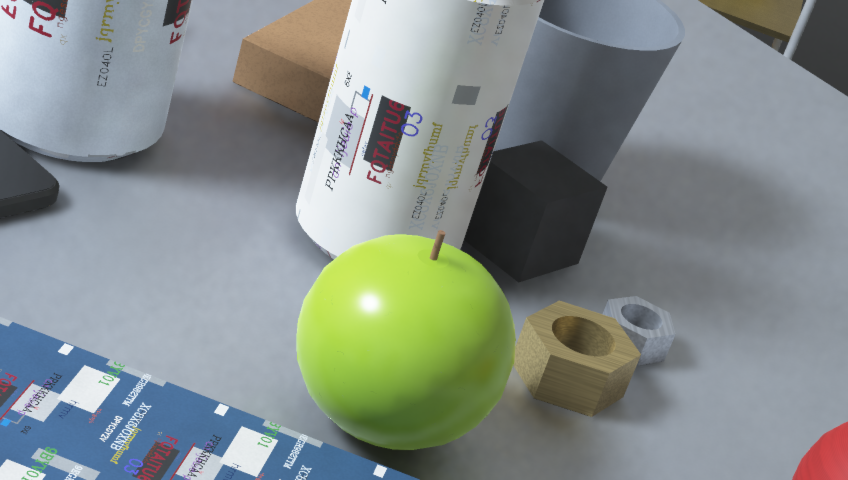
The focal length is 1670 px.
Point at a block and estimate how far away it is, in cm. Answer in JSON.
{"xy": [534, 211], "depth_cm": 66.2}
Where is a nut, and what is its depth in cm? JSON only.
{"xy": [575, 358], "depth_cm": 60.0}
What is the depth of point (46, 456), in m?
0.491
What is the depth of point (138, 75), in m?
0.645
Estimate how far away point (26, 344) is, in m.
0.533
